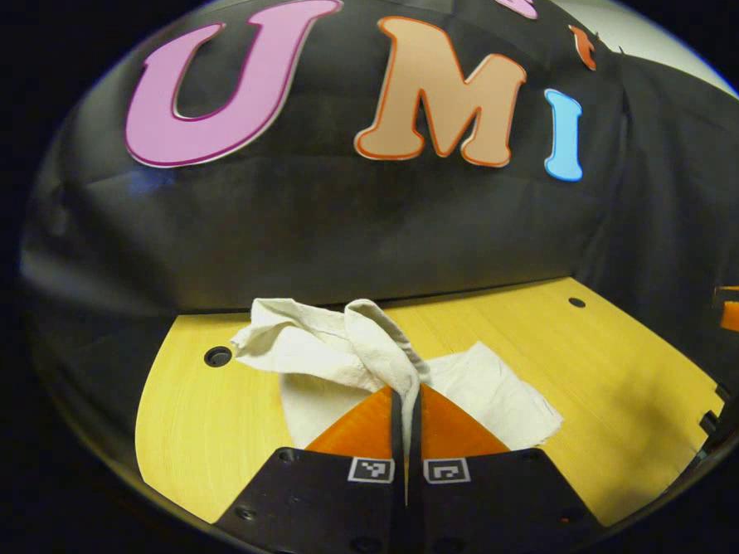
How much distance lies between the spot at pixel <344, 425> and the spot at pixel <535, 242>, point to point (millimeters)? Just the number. 645
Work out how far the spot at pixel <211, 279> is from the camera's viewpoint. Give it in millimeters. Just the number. 416
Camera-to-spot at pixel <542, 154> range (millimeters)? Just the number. 434
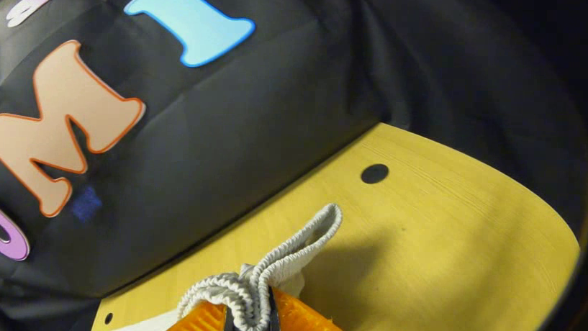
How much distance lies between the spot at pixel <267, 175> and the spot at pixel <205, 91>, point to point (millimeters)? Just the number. 246
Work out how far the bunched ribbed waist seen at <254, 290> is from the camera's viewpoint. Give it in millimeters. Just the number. 115
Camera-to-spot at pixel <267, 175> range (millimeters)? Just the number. 512
